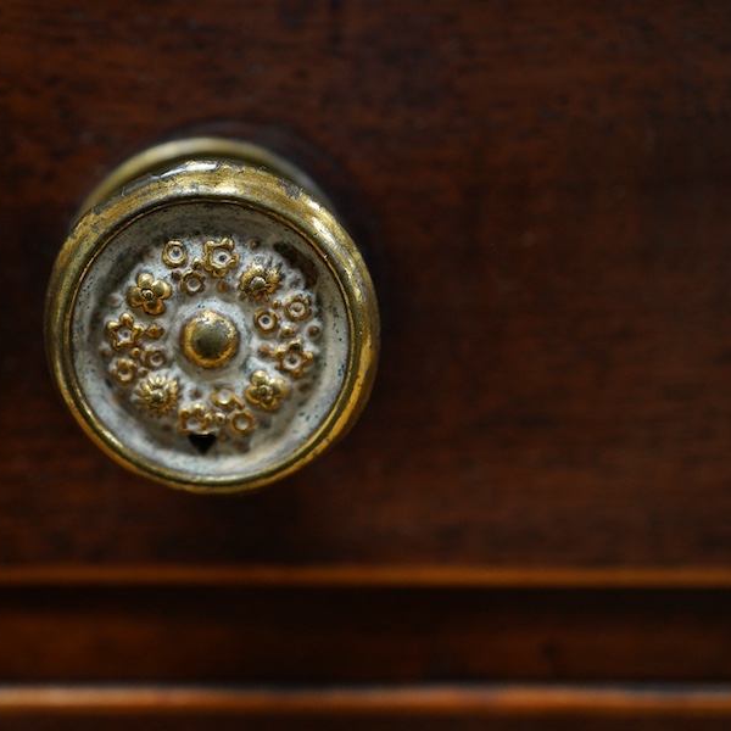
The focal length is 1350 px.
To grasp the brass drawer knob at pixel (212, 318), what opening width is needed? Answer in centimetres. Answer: 3.4 cm
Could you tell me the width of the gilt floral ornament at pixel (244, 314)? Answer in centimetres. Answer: 2.2 cm
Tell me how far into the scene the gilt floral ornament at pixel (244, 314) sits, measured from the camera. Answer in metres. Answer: 0.139 m
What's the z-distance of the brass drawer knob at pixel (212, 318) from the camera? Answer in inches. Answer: 5.4 in
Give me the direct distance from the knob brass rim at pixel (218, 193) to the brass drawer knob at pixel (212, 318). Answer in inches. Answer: 0.5 in
